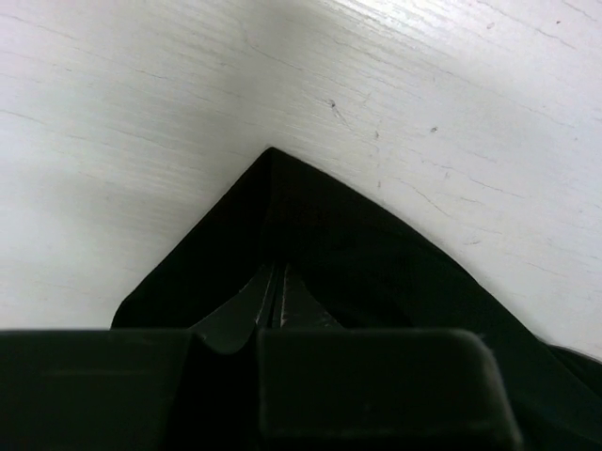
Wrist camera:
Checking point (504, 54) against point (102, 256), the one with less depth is point (504, 54).
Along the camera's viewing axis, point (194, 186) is 13.3 centimeters out.
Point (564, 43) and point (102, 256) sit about 17.8 centimeters from each other.
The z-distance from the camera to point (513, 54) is 11.5 centimeters.
